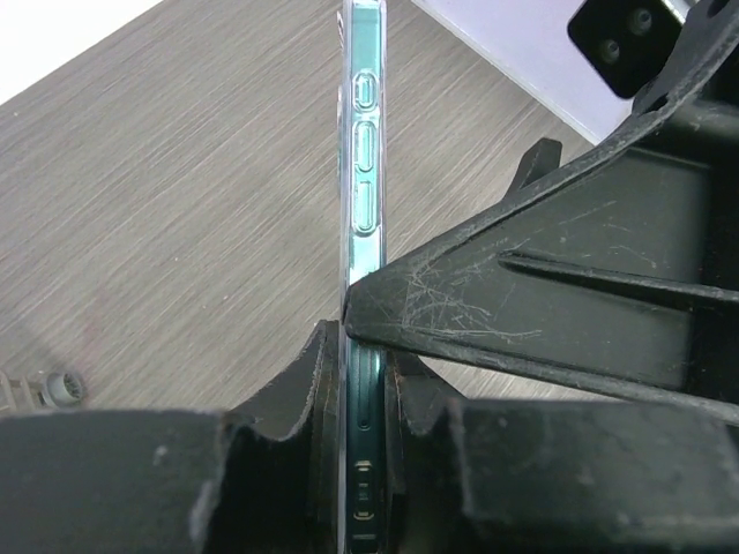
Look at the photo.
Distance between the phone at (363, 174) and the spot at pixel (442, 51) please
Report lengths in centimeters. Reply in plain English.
From the phone at (363, 174) to the spot at pixel (442, 51) it is 51.2 centimeters.
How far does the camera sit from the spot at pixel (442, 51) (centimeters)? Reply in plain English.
From the lens, the spot at pixel (442, 51) is about 54.6 centimeters away.
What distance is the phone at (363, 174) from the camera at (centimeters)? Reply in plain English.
The phone at (363, 174) has a depth from the camera of 10.9 centimeters.
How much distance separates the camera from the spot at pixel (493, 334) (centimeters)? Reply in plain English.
From the look of it, the spot at pixel (493, 334) is 9.9 centimeters from the camera.
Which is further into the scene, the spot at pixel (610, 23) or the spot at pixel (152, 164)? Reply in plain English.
Of the spot at pixel (610, 23) and the spot at pixel (152, 164), the one with the larger depth is the spot at pixel (152, 164).
